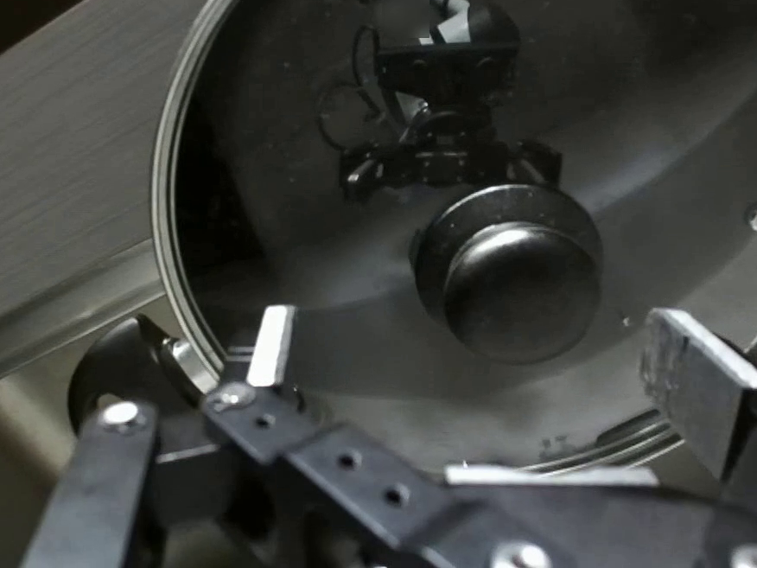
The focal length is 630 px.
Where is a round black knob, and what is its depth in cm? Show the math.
Position in the image: (508, 246)
Endpoints: (415, 270), (599, 277)
Apparent span = sqrt((599 - 415)^2 + (277 - 270)^2) = 184 px
Physical span ≈ 5.4 cm
Depth = focal length * physical span / apparent span = 630 * 5.4 / 184 = 18.5 cm
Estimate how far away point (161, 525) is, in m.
0.110
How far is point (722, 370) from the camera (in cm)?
12.8
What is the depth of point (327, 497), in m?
0.086
